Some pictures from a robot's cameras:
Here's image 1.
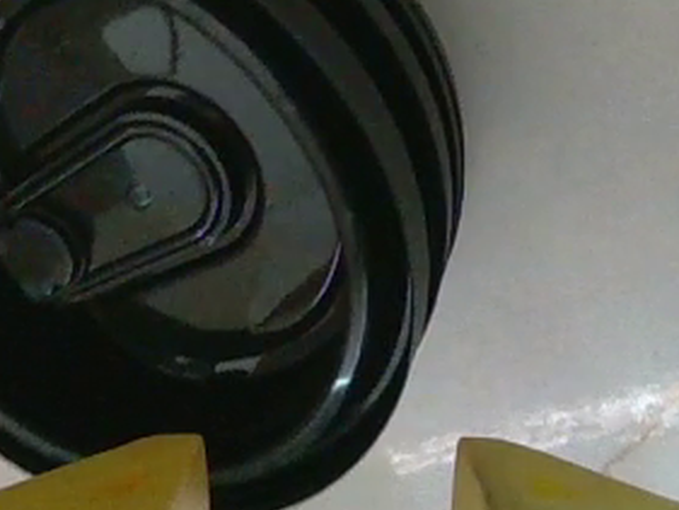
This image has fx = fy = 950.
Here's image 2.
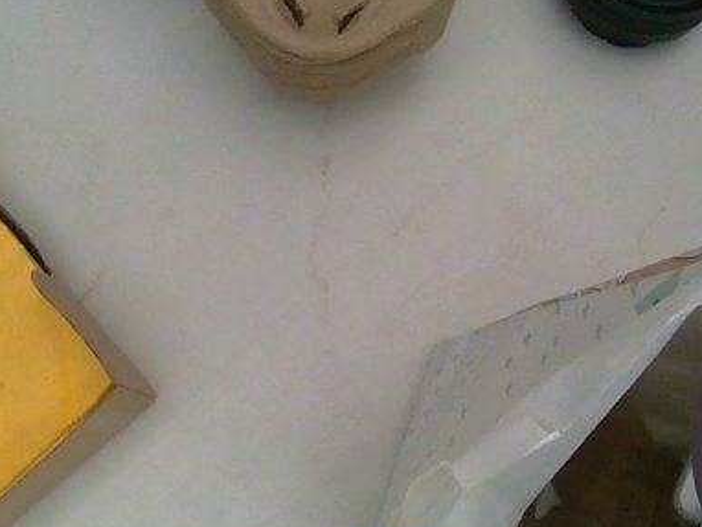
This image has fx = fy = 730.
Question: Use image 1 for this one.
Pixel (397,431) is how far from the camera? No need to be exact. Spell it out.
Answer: Nineteen centimetres.

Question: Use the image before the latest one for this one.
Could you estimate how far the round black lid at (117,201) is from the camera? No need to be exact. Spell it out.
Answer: Fifteen centimetres.

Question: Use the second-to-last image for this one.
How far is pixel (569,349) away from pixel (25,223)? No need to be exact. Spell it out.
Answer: Ten centimetres.

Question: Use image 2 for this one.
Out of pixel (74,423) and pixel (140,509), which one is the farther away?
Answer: Pixel (140,509).

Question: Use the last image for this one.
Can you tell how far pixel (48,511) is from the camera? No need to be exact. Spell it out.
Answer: Thirty-three centimetres.

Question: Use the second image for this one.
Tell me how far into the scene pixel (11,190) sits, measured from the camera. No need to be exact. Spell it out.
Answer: Thirty-six centimetres.

